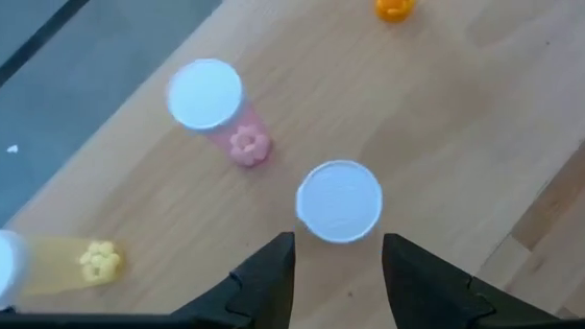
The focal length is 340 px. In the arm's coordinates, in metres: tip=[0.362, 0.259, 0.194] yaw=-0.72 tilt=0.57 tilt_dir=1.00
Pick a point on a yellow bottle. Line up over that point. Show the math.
Yellow bottle: pixel (41, 264)
Spot straight below the gripper: (345, 249)
Error right in the image ≈ -0.111 m
Error up in the image ≈ -0.004 m
Image right, in the arm's axes = (cos(yaw), sin(yaw)) = (cos(-0.72), sin(-0.72)) = (0.752, -0.659)
Image up, in the arm's axes = (-sin(yaw), cos(yaw)) = (0.659, 0.752)
Move = error right * image right + error up * image up = -0.111 * (0.752, -0.659) + (-0.004) * (0.659, 0.752) = (-0.086, 0.070) m
Target = tip + move = (0.362, 0.259) + (-0.086, 0.070) = (0.276, 0.329) m
Distance to move = sqrt((-0.086)^2 + 0.070^2) = 0.111 m
Already lined up (within 0.02 m)? 0.111 >= 0.02, so no
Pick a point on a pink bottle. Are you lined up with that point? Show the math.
Pink bottle: pixel (220, 110)
Spot straight below the gripper: (345, 249)
Error right in the image ≈ -0.041 m
Error up in the image ≈ 0.047 m
Image right, in the arm's axes = (cos(yaw), sin(yaw)) = (cos(-0.72), sin(-0.72)) = (0.752, -0.659)
Image up, in the arm's axes = (-sin(yaw), cos(yaw)) = (0.659, 0.752)
Move = error right * image right + error up * image up = -0.041 * (0.752, -0.659) + 0.047 * (0.659, 0.752) = (0.000, 0.062) m
Target = tip + move = (0.362, 0.259) + (0.000, 0.062) = (0.362, 0.321) m
Distance to move = sqrt(0.000^2 + 0.062^2) = 0.062 m
Lined up (within 0.02 m)? 0.062 >= 0.02, so no
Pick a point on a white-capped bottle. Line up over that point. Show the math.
White-capped bottle: pixel (339, 201)
Spot straight below the gripper: (345, 249)
Error right in the image ≈ -0.001 m
Error up in the image ≈ 0.015 m
Image right, in the arm's axes = (cos(yaw), sin(yaw)) = (cos(-0.72), sin(-0.72)) = (0.752, -0.659)
Image up, in the arm's axes = (-sin(yaw), cos(yaw)) = (0.659, 0.752)
Move = error right * image right + error up * image up = -0.001 * (0.752, -0.659) + 0.015 * (0.659, 0.752) = (0.009, 0.012) m
Target = tip + move = (0.362, 0.259) + (0.009, 0.012) = (0.371, 0.271) m
Distance to move = sqrt(0.009^2 + 0.012^2) = 0.015 m
Already lined up (within 0.02 m)? 0.015 < 0.02, so yes
